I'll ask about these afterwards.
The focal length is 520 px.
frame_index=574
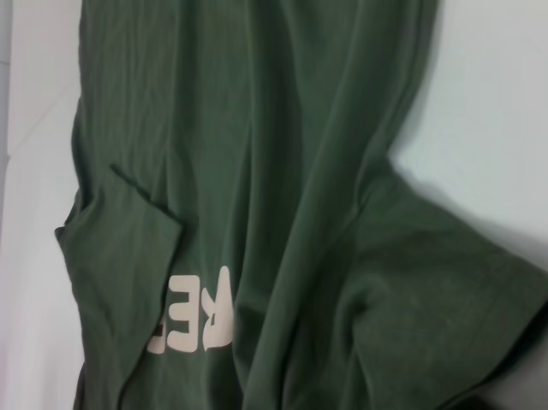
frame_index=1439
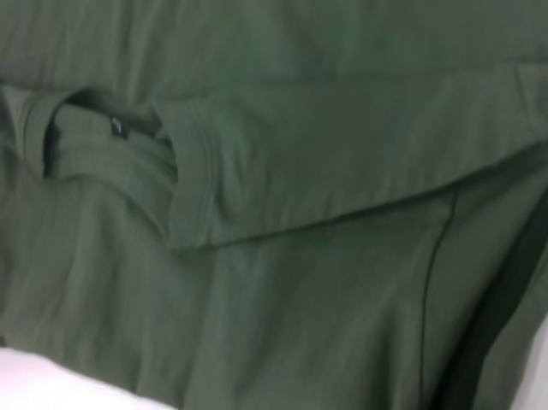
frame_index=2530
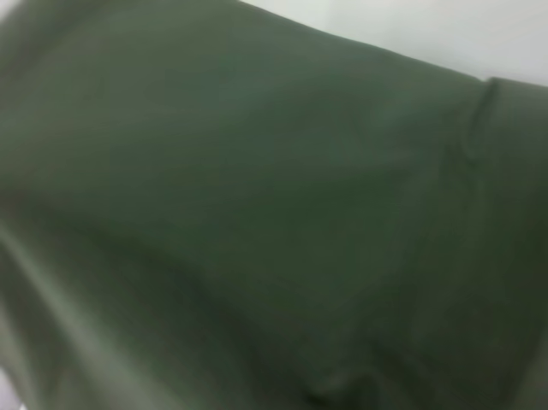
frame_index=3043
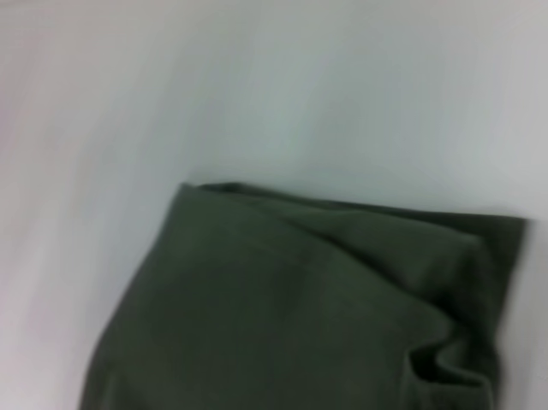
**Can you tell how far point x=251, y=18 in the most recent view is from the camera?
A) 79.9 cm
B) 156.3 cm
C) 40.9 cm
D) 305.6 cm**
C

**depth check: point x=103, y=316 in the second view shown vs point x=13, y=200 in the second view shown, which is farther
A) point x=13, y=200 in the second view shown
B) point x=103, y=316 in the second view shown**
A

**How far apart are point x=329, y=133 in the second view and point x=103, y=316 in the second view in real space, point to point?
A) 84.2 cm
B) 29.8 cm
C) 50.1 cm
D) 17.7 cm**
D

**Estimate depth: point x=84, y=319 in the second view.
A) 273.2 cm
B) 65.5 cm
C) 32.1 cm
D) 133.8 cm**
C

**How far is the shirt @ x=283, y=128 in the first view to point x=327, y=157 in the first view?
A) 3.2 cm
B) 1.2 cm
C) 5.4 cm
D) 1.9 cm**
C

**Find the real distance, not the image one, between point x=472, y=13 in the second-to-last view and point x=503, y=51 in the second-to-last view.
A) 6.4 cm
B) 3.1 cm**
B

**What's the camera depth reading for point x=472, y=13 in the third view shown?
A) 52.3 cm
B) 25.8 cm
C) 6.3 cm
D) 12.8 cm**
B

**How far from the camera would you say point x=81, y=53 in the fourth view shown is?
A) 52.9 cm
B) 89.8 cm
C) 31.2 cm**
A

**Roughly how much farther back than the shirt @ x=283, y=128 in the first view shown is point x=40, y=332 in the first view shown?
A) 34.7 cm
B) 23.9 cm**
A

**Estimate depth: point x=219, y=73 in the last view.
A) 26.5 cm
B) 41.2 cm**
B

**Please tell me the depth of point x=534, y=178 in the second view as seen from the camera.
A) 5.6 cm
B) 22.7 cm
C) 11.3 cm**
B

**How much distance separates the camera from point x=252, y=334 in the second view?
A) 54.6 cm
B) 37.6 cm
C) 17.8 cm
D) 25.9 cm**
D

